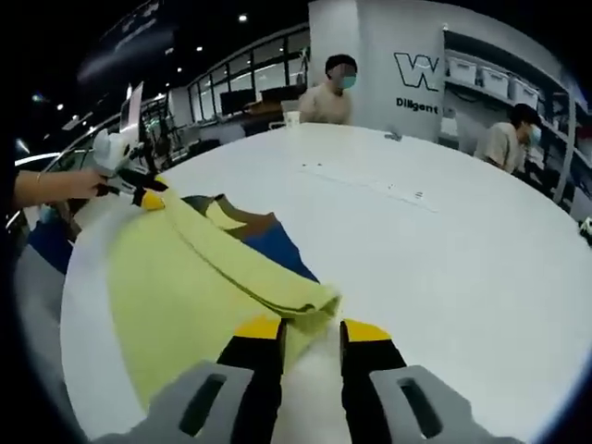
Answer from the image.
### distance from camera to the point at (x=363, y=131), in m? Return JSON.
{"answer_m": 0.706}

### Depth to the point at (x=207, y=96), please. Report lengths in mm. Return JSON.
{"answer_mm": 4145}

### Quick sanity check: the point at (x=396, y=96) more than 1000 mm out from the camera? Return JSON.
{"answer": true}

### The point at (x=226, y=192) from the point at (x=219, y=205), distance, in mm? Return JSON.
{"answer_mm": 60}

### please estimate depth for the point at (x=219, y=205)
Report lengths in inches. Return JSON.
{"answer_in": 10.5}

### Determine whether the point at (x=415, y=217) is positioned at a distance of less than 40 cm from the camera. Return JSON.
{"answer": true}

